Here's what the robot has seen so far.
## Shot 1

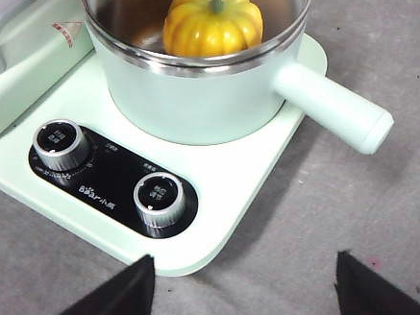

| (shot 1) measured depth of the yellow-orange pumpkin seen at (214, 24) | 0.334 m |
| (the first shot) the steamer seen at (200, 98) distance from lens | 0.286 m |
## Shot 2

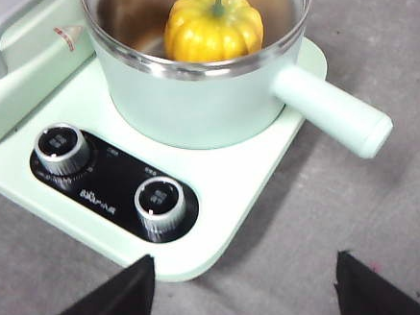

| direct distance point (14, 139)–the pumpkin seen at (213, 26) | 0.173 m |
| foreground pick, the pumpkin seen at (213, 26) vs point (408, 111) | the pumpkin seen at (213, 26) |
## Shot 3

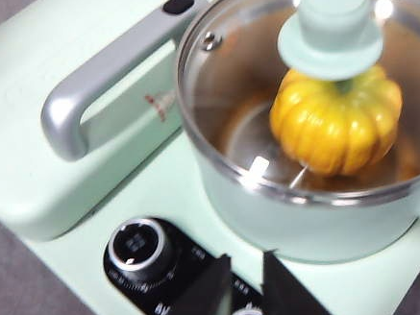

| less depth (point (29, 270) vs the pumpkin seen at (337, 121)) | the pumpkin seen at (337, 121) |
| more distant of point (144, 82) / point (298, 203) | point (144, 82) |
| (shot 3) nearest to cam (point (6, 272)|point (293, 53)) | point (293, 53) |
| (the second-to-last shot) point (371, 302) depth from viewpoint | 0.090 m |
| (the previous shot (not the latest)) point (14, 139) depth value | 0.342 m |
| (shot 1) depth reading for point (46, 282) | 0.336 m |
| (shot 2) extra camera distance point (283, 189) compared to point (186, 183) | 0.061 m |
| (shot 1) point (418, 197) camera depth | 0.370 m |
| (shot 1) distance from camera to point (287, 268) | 0.339 m |
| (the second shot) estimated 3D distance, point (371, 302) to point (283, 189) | 0.291 m |
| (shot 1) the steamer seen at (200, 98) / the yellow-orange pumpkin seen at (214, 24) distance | 0.080 m |
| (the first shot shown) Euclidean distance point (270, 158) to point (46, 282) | 0.193 m |
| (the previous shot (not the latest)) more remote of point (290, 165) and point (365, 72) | point (365, 72) |
